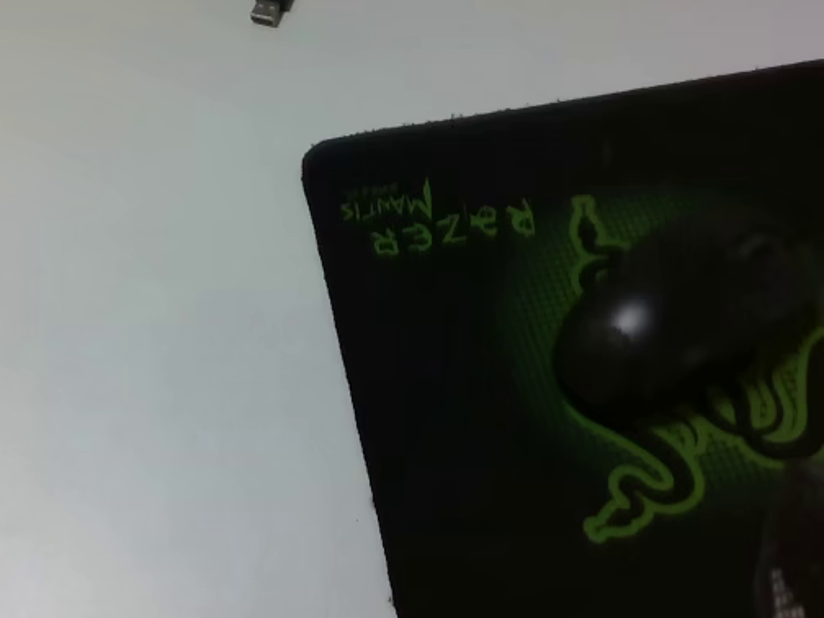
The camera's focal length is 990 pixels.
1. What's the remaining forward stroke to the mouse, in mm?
247 mm
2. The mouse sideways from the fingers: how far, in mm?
150 mm right
